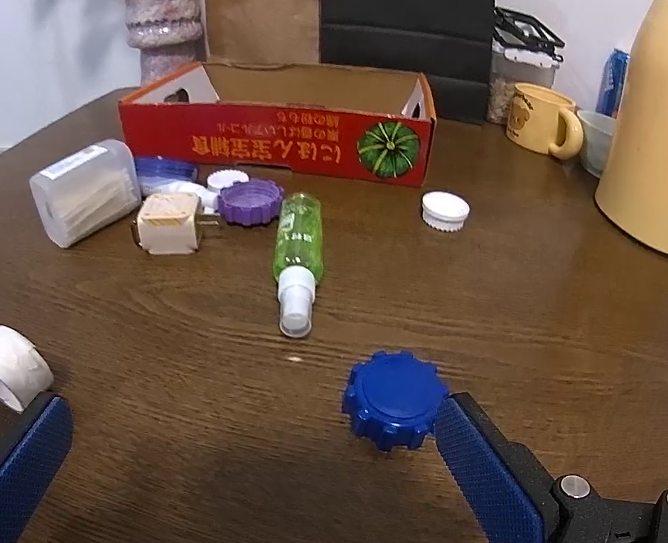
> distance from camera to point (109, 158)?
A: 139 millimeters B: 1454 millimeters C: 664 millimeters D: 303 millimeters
D: 303 millimeters
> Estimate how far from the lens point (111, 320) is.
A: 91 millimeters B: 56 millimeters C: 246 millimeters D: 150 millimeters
C: 246 millimeters
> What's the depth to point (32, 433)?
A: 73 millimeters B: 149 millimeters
A: 73 millimeters
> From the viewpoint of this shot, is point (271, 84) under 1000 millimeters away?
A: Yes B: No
A: Yes
